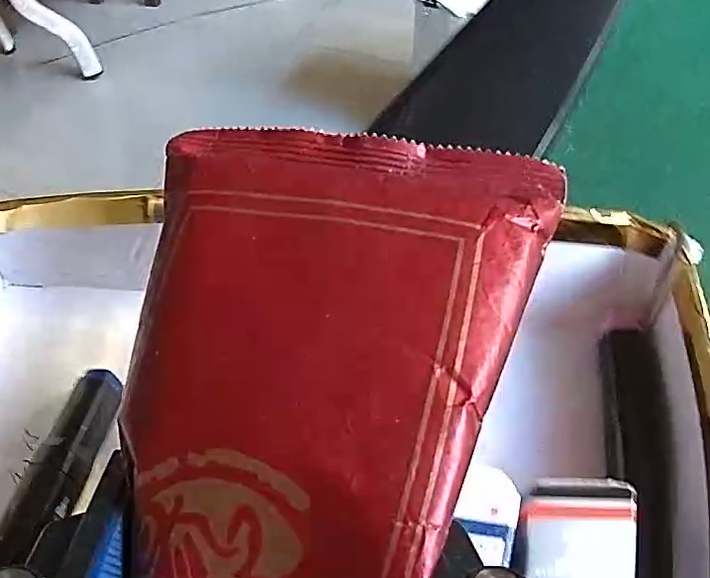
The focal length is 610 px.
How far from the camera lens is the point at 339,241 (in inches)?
3.76

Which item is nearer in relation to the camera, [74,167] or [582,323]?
[582,323]

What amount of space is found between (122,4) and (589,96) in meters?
1.97

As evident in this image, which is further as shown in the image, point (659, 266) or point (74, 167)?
point (74, 167)

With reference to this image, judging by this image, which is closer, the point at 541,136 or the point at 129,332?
the point at 129,332

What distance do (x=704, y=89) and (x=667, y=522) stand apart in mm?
224

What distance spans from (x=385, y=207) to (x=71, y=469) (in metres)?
0.11

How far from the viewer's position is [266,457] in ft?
0.28

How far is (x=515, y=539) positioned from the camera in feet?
0.40

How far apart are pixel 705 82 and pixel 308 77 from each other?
1278mm

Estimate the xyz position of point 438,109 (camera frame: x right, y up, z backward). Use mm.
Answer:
(37, 76, -251)

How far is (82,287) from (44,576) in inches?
5.20

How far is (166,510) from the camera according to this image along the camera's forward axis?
0.281 ft

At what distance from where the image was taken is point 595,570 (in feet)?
0.39

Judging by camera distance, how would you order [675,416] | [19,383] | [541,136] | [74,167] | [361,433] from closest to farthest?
1. [361,433]
2. [675,416]
3. [19,383]
4. [541,136]
5. [74,167]

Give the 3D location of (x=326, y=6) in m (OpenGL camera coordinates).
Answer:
(-0.057, 0.807, -1.622)

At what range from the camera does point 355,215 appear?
0.10 metres

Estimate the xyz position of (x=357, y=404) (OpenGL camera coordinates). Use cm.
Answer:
(0.1, -1.7, -8.8)

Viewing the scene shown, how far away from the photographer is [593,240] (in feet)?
0.53

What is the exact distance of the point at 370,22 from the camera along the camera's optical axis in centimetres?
155.7

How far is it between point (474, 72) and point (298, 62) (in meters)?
1.32

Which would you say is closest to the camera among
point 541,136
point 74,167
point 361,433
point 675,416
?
point 361,433

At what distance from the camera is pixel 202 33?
1616 mm
